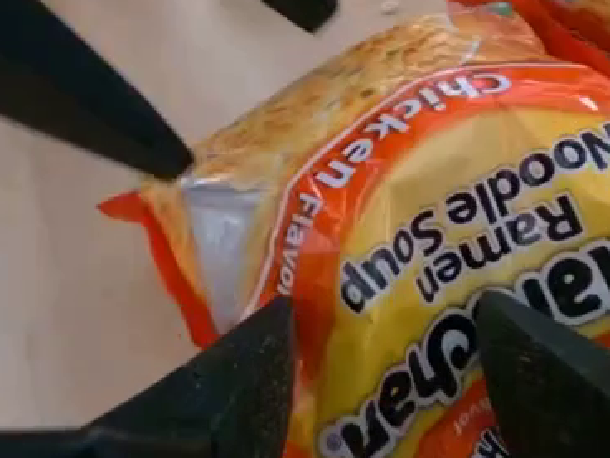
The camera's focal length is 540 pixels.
What's the distance from my viewpoint to the spot at pixel (5,286) (mm)? -> 164
In this photo, does the spot at pixel (340,352) lie less than 200mm from the point the shot was taken from? True or false? -> True.
Let me know the depth of the spot at pixel (241,25). (Unit: mm) -> 212
What's the depth to the spot at pixel (178,233) (mm)? -> 123
Compute the norm of the vector from the spot at pixel (241,25) to the spot at pixel (0,276). (Unit: mm) -> 123
How far off is the spot at pixel (576,190) from whoever took this picture (mm)? -> 97
Assess if the spot at pixel (105,19) is at a larger distance from the camera than the spot at pixel (0,276). True or false? -> True.
Using depth, how far is the spot at pixel (340,352) from the spot at pixel (178,233) (mm)? -> 48
